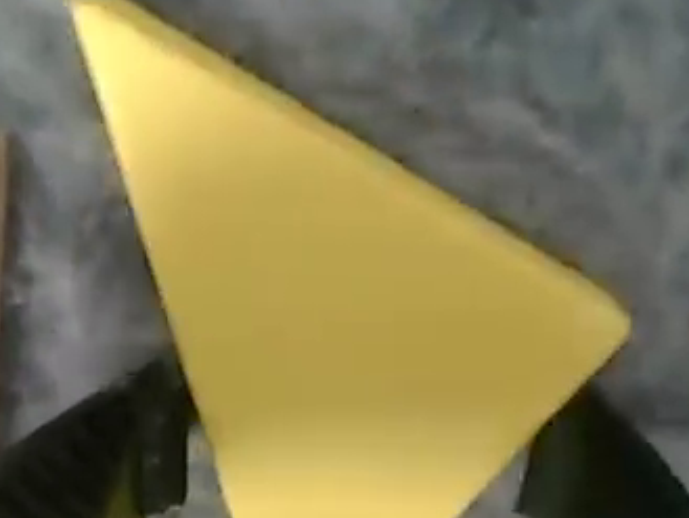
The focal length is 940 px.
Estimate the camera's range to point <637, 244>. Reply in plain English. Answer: Point <637, 244> sits 10.8 cm from the camera.
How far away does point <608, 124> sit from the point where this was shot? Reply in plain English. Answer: In this image, the depth of point <608, 124> is roughly 10.2 cm.
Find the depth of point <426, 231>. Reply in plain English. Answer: Measured from the camera, point <426, 231> is 9.8 cm away.
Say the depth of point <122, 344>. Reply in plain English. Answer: The distance from the camera to point <122, 344> is 10.9 cm.
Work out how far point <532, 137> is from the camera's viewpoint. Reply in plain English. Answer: In this image, the depth of point <532, 137> is roughly 10.2 cm.
